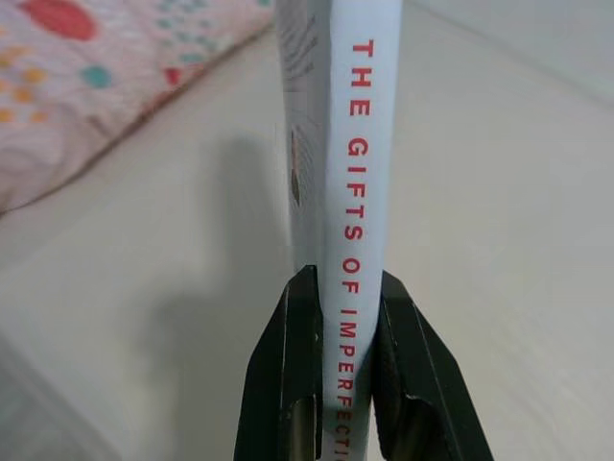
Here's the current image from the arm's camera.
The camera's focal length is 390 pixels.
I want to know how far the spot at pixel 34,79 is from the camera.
Its depth is about 35.5 cm.
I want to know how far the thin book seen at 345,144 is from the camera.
Its depth is about 6.8 cm.
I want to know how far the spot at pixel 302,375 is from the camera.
Its depth is about 6.5 cm.
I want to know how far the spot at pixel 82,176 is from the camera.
Its depth is about 40.0 cm.
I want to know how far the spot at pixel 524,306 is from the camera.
Its depth is about 35.2 cm.
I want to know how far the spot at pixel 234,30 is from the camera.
Its depth is about 56.1 cm.
